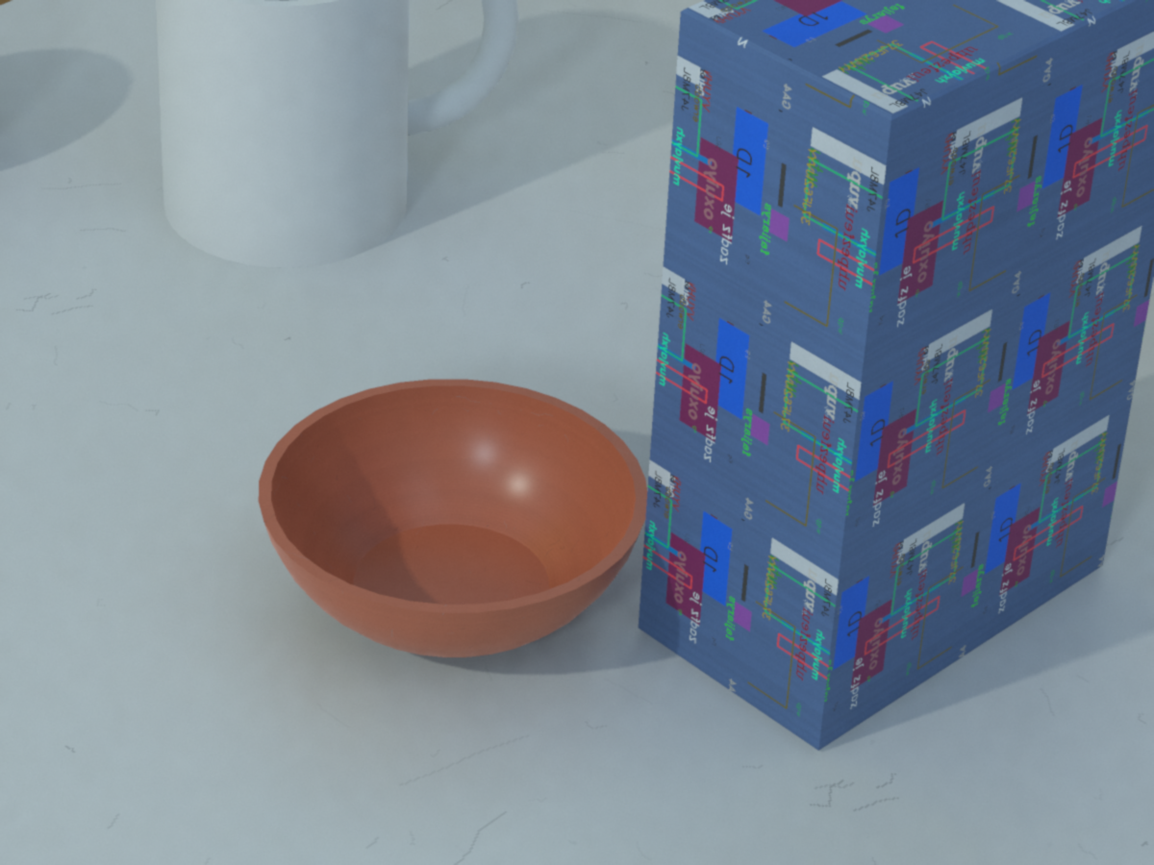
Answer this for the image: the box seen at x=891, y=334 closer to the camera than the bowl seen at x=452, y=513? (Y/N) Y
Answer this for the image: point x=903, y=261 closer to the camera than point x=1149, y=325? (Y/N) Y
Answer this for the image: point x=39, y=140 closer to the camera than point x=1053, y=332? (Y/N) N
What depth would a depth sensor at the camera report for point x=886, y=425 in metres? The depth is 0.679 m.
What's the camera depth reading for point x=1100, y=286 in metres? It's 0.718 m away.
